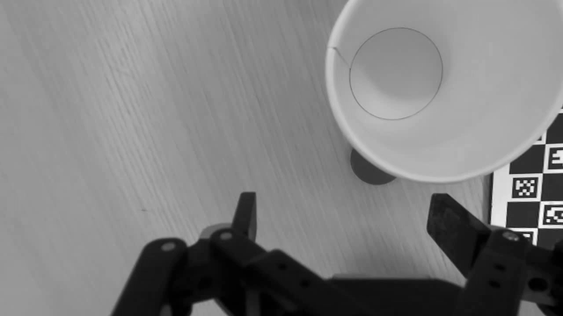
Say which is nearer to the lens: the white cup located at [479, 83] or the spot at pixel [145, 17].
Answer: The white cup located at [479, 83]
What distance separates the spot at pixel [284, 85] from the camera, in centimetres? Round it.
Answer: 23 cm
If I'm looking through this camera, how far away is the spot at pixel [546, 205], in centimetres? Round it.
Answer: 22 cm
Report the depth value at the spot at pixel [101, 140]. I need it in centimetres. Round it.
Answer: 27 cm
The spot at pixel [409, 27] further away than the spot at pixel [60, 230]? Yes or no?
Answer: No
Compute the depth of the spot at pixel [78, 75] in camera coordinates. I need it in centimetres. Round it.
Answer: 26 cm
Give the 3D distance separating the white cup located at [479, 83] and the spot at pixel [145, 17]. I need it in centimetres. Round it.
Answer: 23 cm
